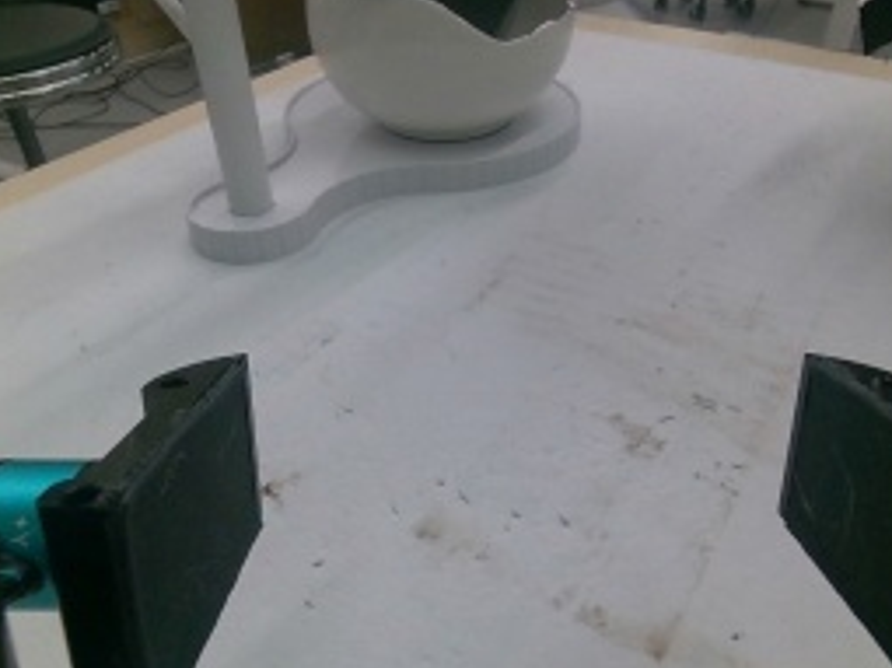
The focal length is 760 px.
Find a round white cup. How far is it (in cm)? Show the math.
Position in the image: (442, 43)
Edge pixels: (320, 57), (561, 57)
Span in pixels = 561 - 320 = 241 px
Actual span ≈ 11.8 cm
Depth = focal length × actual span / span in pixels = 760 × 11.8 / 241 = 37.2 cm
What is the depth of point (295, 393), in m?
0.27
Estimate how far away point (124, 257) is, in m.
0.34
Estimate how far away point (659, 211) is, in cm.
36.5
